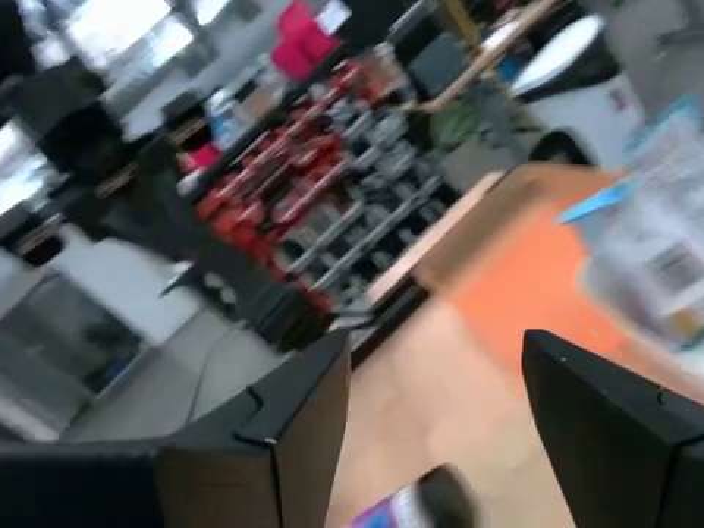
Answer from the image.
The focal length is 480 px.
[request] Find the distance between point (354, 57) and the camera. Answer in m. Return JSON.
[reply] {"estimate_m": 2.159}
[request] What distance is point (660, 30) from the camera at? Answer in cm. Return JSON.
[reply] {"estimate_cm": 284.0}
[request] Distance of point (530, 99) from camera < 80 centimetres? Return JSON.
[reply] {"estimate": false}
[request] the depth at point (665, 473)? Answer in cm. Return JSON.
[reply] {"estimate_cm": 5.6}
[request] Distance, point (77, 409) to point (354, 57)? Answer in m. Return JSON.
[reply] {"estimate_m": 4.514}
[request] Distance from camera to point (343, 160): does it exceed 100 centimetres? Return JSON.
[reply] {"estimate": true}
